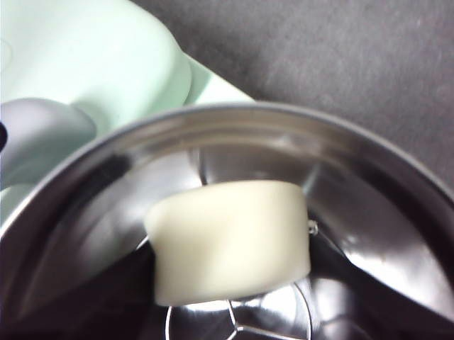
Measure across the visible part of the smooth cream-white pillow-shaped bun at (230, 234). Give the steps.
Actual size ≈ 3.4 cm
Edge pixels: (223, 183), (240, 298)
Size in pixels = √((240 - 223)² + (298 - 183)²) = 116 px
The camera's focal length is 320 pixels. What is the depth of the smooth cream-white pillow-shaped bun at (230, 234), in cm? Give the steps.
Depth = focal length × actual size / size in pixels = 320 × 3.4 / 116 = 9.4 cm
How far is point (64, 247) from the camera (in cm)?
10.2
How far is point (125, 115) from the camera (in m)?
0.147
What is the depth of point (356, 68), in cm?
23.1
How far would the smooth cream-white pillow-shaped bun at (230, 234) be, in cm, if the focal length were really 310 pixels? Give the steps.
Depth = focal length × actual size / size in pixels = 310 × 3.4 / 116 = 9.1 cm
